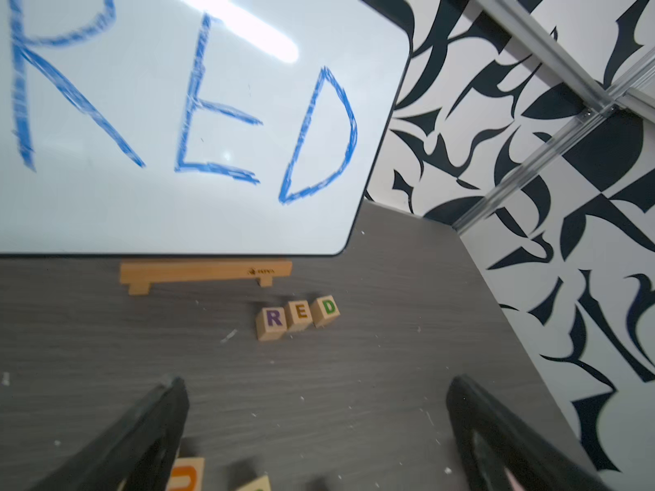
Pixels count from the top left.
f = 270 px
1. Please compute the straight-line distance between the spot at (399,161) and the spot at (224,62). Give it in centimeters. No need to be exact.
53 cm
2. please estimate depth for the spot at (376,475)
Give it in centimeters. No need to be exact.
33 cm
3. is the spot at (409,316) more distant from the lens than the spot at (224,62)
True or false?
True
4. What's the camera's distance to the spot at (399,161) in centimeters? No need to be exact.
70 cm
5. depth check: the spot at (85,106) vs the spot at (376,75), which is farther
The spot at (376,75)
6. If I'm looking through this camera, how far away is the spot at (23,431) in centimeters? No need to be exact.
20 cm
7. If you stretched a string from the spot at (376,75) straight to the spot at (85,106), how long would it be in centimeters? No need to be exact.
30 cm
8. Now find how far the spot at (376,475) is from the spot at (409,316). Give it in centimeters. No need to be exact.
26 cm
